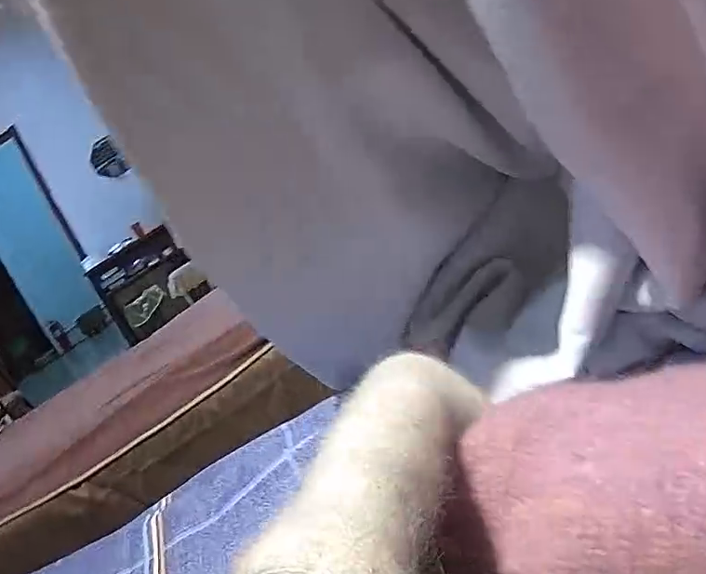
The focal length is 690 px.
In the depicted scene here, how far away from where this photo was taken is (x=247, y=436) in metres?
1.103

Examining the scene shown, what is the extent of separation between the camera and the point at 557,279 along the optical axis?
48.5 centimetres

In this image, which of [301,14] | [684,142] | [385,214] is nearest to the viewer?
[684,142]

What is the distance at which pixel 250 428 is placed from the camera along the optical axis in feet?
3.620

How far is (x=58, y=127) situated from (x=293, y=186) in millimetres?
4973

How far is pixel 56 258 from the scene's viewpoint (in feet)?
16.141

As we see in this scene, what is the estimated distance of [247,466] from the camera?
1.957 feet

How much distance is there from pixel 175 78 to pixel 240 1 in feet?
0.187

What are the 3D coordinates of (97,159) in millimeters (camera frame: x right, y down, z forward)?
(-1900, -990, 4892)

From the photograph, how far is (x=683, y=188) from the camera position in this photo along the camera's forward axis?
1.074 ft

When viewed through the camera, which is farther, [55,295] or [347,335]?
[55,295]

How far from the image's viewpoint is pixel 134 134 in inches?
15.36

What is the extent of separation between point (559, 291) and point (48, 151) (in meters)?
5.033

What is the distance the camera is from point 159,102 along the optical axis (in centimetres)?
38.1

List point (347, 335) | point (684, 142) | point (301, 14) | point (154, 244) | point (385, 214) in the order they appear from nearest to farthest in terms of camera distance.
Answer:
point (684, 142), point (301, 14), point (385, 214), point (347, 335), point (154, 244)

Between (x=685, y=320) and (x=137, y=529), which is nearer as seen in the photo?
(x=685, y=320)

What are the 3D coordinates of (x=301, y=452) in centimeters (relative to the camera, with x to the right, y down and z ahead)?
(-4.3, 13.6, 56.2)

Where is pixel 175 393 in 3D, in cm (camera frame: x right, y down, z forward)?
(-29.1, 16.8, 109.8)

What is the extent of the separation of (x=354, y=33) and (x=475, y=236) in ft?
0.697

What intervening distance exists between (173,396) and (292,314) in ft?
2.107

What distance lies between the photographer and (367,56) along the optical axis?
1.272ft

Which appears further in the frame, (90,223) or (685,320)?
(90,223)

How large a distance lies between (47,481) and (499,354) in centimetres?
86.3
